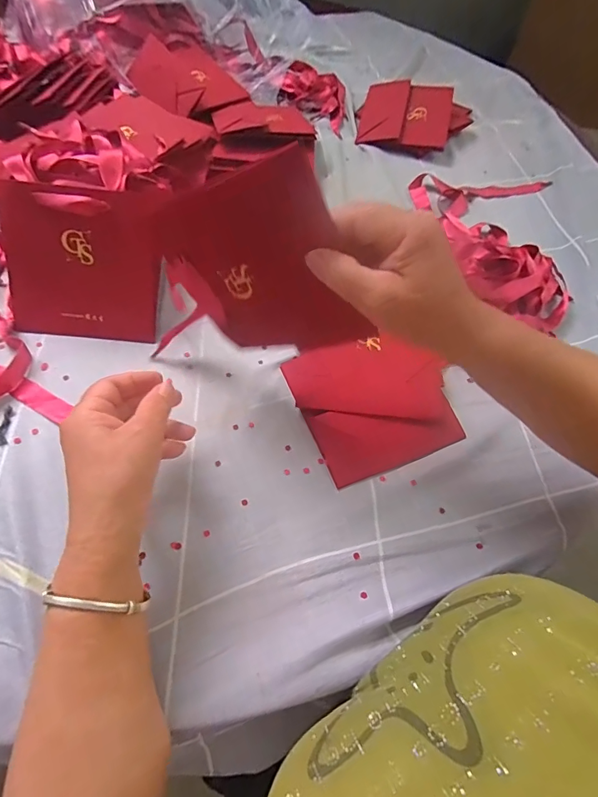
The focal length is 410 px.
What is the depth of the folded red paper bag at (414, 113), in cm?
66.8
